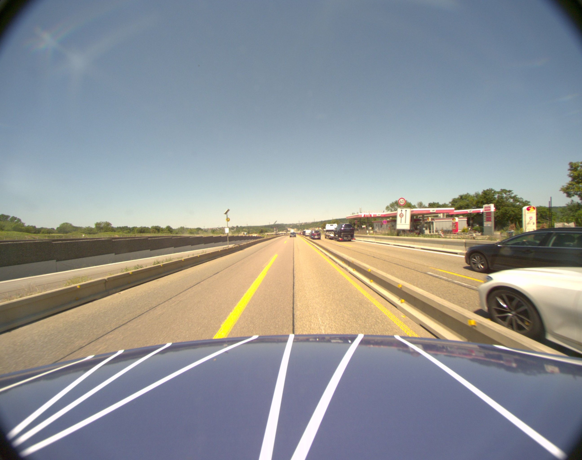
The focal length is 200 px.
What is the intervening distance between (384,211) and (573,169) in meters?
28.7

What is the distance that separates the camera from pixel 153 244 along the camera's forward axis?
53.5 meters

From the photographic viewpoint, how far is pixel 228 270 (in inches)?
357

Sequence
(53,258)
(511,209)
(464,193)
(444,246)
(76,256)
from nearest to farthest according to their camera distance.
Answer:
(444,246) < (53,258) < (76,256) < (511,209) < (464,193)

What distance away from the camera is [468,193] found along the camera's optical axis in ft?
231

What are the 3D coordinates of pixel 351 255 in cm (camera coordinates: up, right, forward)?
(-146, 374, 1292)

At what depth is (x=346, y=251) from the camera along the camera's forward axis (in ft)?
49.9

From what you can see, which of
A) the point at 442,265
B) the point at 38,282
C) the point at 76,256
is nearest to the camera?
the point at 442,265

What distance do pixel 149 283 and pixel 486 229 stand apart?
4481 cm

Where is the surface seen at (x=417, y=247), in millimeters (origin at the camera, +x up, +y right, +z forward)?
(-1090, 9198, 14967)

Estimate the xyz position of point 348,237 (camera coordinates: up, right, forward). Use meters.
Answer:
(-0.66, 7.62, 27.64)

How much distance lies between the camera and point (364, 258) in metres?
11.5

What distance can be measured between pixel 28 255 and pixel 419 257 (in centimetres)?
4727

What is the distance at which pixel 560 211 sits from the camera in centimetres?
4690

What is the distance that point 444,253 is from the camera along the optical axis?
12164mm

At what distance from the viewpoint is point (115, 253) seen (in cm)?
4195

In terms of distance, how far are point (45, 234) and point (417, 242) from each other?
398ft

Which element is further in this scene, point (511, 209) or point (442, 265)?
point (511, 209)

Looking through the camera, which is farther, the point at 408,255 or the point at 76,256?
the point at 76,256

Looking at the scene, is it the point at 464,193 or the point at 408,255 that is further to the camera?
the point at 464,193

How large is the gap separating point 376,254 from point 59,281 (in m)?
30.0

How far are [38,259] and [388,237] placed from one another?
47279 millimetres

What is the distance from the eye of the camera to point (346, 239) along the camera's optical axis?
83.9 ft
